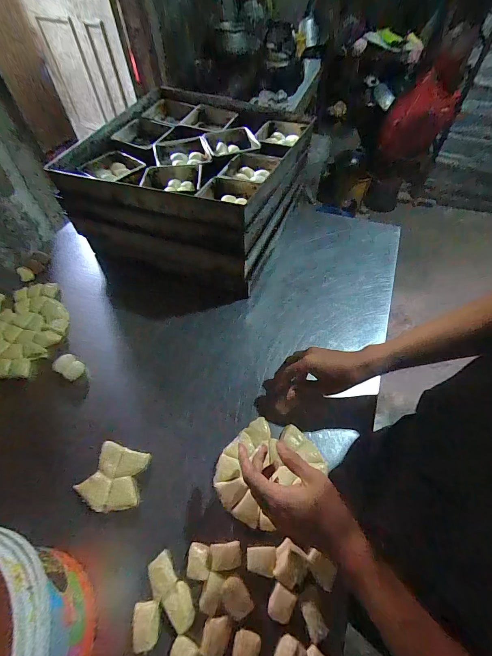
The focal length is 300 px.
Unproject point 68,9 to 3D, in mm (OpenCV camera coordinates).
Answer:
(-855, -1534, 1428)

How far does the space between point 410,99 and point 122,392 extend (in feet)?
9.110

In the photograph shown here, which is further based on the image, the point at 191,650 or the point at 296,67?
the point at 296,67

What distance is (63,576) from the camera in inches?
13.35

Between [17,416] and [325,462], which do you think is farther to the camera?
[17,416]

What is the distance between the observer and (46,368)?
0.572 m

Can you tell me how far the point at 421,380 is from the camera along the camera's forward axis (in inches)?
19.93

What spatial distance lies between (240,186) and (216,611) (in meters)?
0.667

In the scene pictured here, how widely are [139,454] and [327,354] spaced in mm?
338

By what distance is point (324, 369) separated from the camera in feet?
1.465

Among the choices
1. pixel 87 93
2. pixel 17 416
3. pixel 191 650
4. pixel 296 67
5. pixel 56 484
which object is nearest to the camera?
pixel 191 650

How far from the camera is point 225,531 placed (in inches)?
16.34

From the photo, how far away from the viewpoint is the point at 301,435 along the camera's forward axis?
486mm

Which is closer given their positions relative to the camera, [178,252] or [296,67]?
[178,252]

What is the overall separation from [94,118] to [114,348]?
2.166 metres

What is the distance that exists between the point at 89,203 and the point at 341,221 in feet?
2.098

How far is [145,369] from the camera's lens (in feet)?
1.892

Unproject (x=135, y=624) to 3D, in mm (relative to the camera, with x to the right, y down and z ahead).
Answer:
(-135, 362, 363)

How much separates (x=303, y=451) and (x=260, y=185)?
19.21 inches

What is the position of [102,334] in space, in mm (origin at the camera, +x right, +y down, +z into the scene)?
(-298, 14, 617)

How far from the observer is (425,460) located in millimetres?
429

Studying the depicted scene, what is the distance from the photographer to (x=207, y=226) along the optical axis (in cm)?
55.7

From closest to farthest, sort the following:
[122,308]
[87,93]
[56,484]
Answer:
1. [56,484]
2. [122,308]
3. [87,93]
